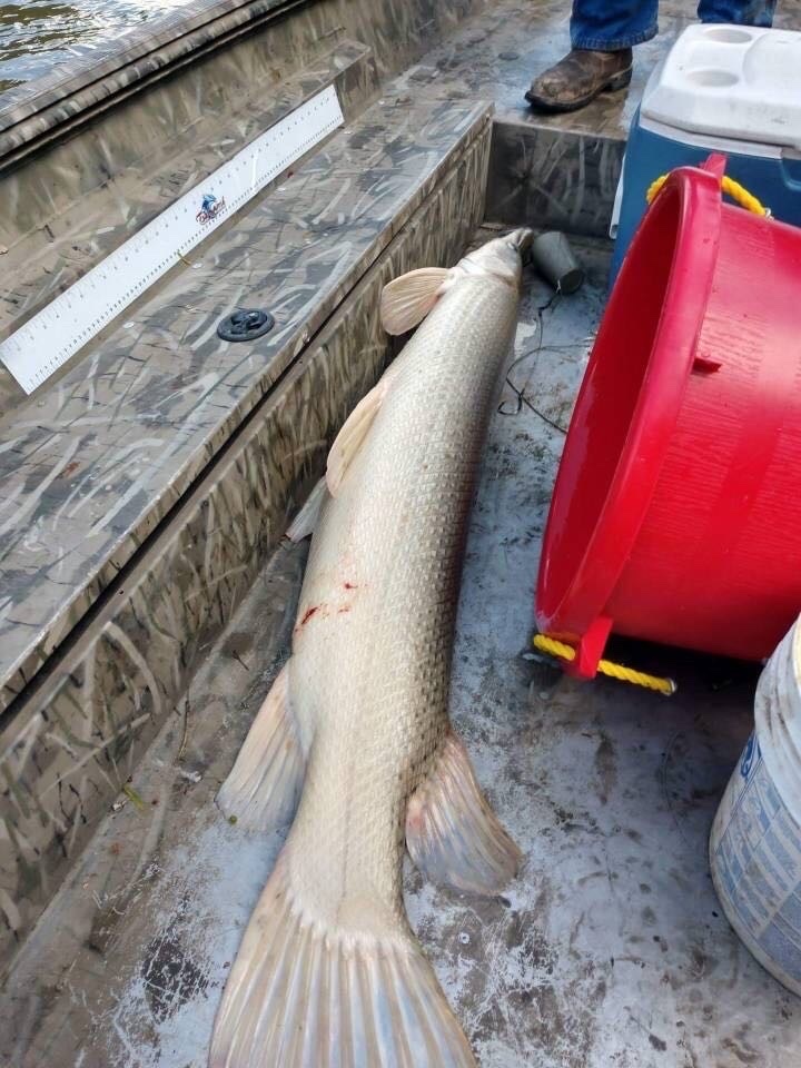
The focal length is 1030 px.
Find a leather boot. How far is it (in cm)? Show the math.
Pixel: (580, 79)
Edge pixels: (527, 100), (631, 58)
Apparent size = √((631 − 527)² + (100 − 58)²) = 112 px
Actual size ≈ 24.0 cm
Depth = focal length × actual size / apparent size = 1030 × 24.0 / 112 = 220.7 cm
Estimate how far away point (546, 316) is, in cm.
209.3
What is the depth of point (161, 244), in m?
1.618
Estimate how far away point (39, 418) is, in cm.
141.8
